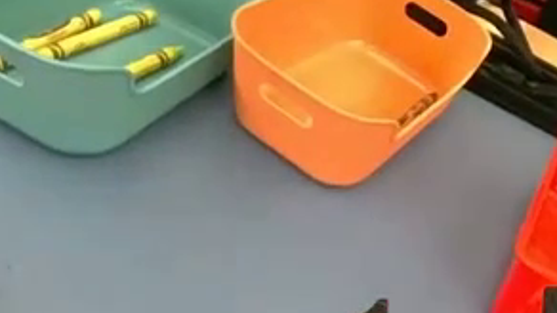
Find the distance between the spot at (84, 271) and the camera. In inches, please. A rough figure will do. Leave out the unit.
10
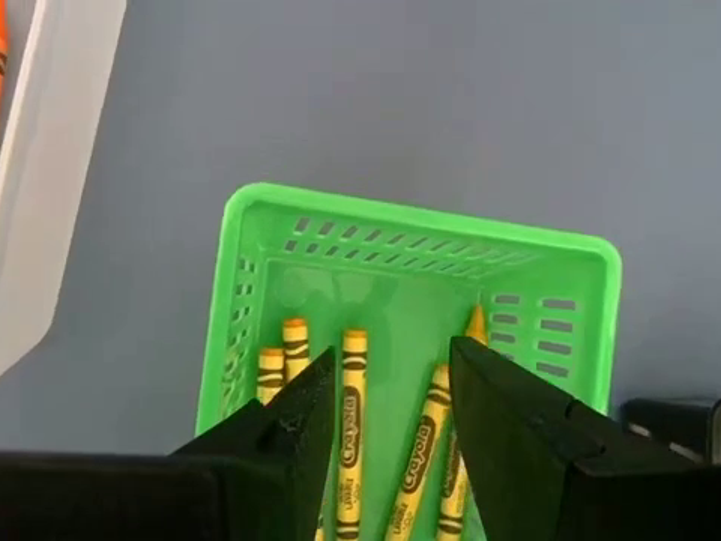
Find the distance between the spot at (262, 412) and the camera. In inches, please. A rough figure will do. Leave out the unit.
3
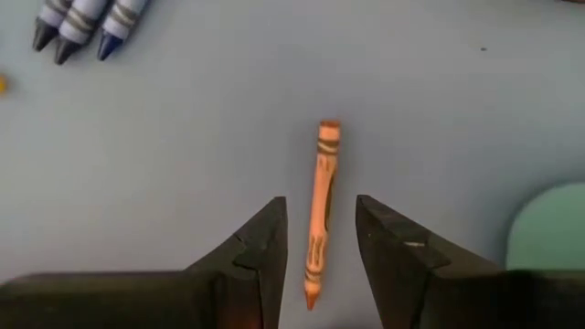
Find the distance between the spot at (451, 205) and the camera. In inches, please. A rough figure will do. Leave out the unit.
5
